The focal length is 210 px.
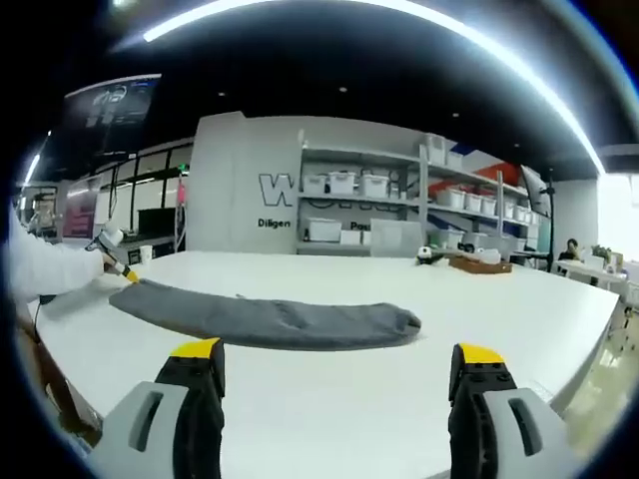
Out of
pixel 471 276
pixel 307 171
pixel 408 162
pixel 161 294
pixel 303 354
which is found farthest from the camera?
pixel 307 171

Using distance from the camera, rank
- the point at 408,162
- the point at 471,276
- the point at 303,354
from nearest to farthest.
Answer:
the point at 303,354
the point at 471,276
the point at 408,162

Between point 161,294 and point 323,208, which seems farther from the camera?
point 323,208

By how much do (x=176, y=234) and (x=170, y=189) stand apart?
1435 mm

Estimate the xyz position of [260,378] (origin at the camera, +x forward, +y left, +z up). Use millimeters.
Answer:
(226, 92, -170)

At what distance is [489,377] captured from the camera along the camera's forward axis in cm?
6.3

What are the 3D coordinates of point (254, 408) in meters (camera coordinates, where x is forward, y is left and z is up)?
(0.171, 0.084, -0.176)

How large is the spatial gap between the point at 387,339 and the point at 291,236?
2660 millimetres

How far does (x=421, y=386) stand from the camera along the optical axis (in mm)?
213

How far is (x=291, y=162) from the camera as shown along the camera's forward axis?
2.77 m

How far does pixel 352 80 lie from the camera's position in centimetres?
188.0

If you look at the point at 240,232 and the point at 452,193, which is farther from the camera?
the point at 240,232

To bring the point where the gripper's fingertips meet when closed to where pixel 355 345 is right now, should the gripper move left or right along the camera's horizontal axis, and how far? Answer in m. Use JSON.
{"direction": "right", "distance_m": 0.030}

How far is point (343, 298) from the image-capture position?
1.818 ft

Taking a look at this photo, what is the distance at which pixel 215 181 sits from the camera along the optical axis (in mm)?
2590

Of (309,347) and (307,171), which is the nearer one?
(309,347)

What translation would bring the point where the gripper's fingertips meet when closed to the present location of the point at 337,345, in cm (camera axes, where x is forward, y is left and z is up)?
(19.2, 0.0, -10.4)

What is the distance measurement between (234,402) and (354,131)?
3315mm

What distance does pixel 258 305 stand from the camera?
440 millimetres

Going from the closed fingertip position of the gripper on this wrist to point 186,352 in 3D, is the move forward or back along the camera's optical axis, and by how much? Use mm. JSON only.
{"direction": "back", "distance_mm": 54}

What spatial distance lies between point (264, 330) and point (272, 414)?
0.18 meters

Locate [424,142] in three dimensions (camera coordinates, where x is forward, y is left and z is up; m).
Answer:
(2.422, -1.282, 1.452)

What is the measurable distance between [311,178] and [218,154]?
1525 mm

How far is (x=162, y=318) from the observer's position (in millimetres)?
303

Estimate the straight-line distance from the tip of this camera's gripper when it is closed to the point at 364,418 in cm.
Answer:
13.5

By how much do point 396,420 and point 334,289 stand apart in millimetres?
479

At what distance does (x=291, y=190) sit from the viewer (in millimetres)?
2817
